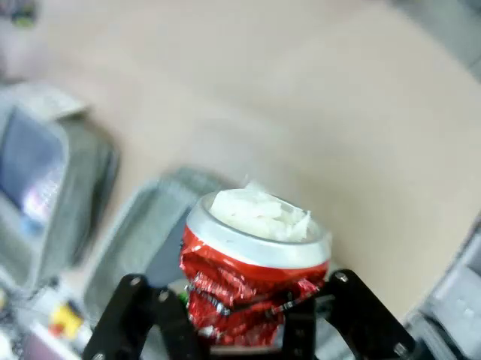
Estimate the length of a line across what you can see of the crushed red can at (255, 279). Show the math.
Actual span ~ 5.3 cm
Edges: (180, 259), (312, 295)
Apparent span = sqrt((312 - 180)**2 + (295 - 259)**2) = 137 px
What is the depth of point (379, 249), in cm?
29.8
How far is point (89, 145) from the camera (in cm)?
26.7
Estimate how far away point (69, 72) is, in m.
0.32
